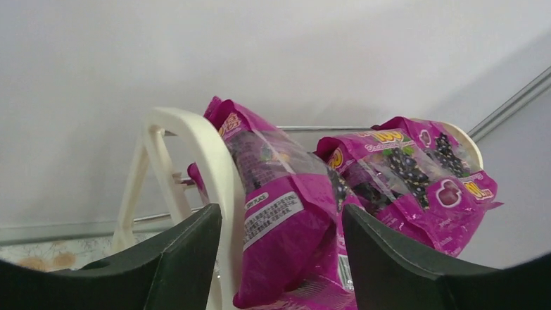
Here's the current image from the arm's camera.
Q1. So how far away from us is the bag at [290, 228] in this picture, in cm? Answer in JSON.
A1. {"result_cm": 15.1}

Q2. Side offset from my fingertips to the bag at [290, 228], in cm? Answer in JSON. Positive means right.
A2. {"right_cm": 0.4}

